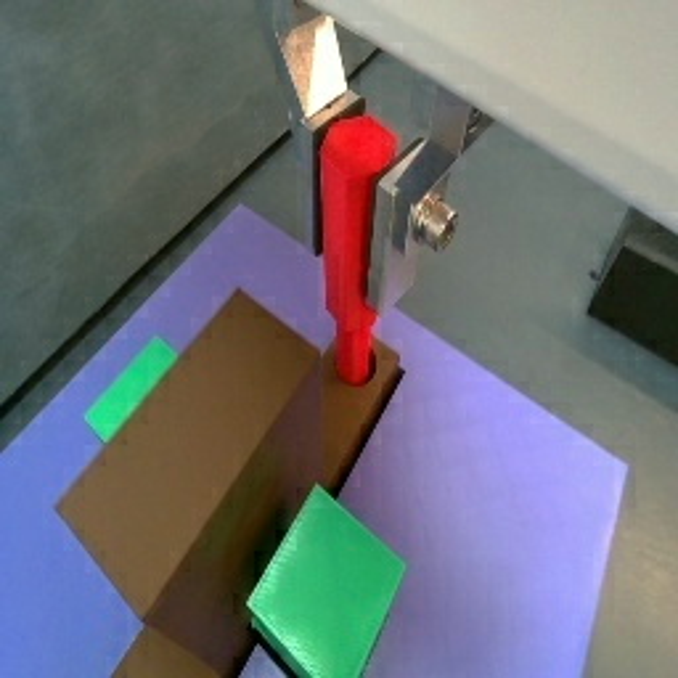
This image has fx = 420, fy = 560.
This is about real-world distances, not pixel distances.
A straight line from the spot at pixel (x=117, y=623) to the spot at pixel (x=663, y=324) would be 0.318 m long.
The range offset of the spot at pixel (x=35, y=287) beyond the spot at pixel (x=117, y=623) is 0.112 m.
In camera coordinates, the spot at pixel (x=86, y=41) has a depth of 0.284 m.
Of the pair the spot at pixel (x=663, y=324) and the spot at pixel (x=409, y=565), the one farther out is the spot at pixel (x=663, y=324).
